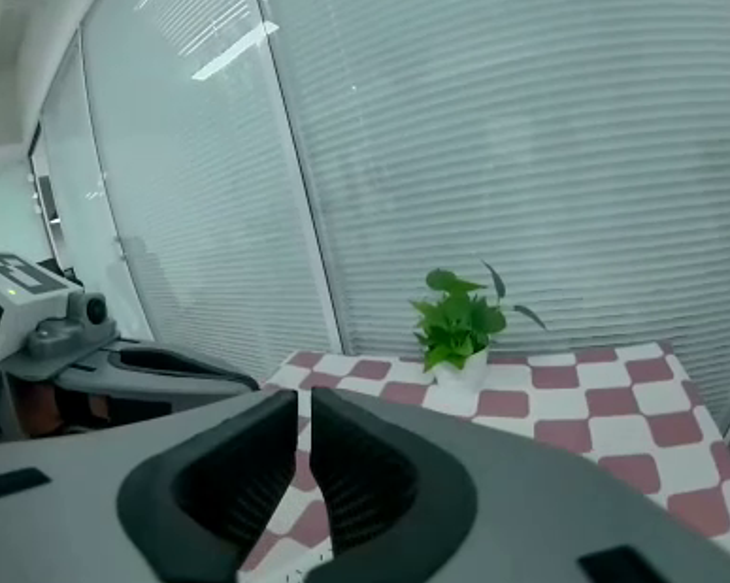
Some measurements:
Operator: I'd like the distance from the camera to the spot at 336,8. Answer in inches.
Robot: 16.5 inches.
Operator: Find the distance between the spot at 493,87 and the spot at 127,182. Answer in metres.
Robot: 1.263 metres.
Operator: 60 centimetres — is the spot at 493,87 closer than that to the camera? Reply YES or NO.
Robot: YES.
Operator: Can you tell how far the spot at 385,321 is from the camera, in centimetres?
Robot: 70.9 centimetres.
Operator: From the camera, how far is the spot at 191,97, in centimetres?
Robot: 59.8 centimetres.
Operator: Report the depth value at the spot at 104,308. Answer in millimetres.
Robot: 150 millimetres.
